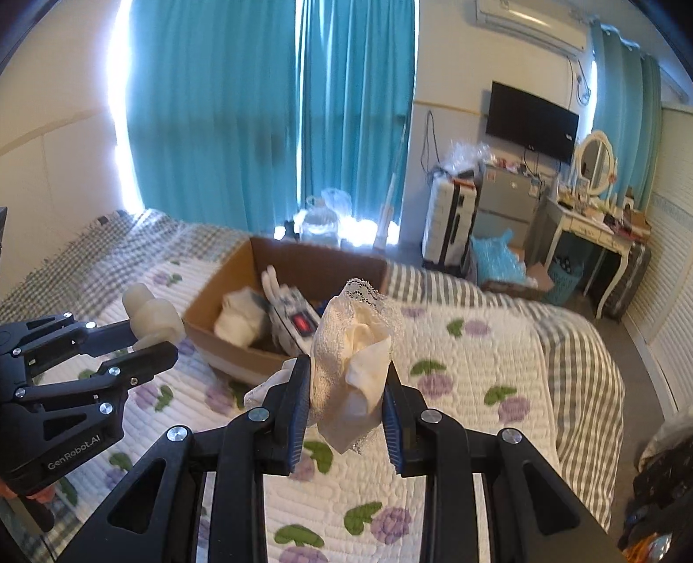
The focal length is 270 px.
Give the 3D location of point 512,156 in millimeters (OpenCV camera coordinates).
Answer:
(1214, -929, 1575)

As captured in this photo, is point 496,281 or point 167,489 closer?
point 167,489

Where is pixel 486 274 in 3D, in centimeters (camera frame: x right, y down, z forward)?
(74.2, -4.1, 131.3)

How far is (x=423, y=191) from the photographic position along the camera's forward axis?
1998 millimetres

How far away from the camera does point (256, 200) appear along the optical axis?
1799mm

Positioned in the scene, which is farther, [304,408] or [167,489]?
[304,408]

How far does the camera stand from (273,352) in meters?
0.369

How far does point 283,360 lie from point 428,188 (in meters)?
2.011

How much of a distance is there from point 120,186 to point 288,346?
3.425 feet

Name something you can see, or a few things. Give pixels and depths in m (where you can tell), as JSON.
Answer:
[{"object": "box", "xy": [239, 359], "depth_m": 0.278}, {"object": "grey checked blanket", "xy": [93, 253]}, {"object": "crumpled white lace cloth", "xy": [354, 350]}]

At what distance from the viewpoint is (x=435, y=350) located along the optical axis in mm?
385

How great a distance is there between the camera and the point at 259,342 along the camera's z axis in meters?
0.365

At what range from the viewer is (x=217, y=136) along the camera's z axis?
4.139 ft

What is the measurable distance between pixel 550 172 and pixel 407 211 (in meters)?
1.241

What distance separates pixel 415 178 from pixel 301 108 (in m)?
1.089

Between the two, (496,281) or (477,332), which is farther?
(496,281)

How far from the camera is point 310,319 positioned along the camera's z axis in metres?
0.317

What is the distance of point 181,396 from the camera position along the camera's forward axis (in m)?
0.304
